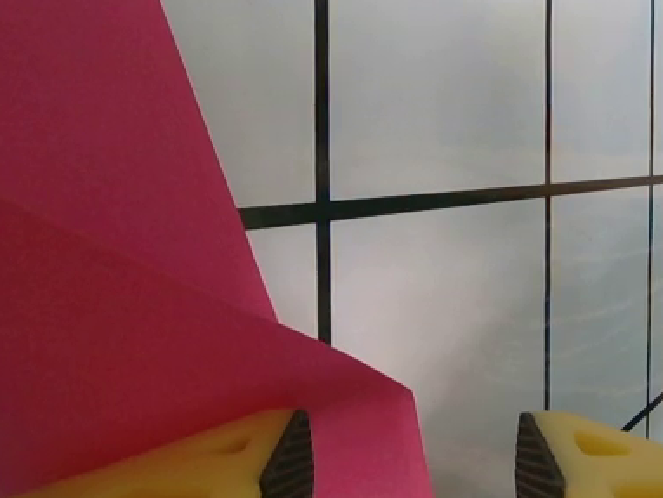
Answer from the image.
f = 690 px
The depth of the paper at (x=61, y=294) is 4 inches.
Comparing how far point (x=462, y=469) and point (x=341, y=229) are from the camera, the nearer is point (x=341, y=229).
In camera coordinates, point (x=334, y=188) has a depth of 5 inches.
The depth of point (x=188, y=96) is 4 inches.
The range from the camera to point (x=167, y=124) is 4 inches.
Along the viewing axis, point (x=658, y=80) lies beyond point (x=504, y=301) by 3 inches.
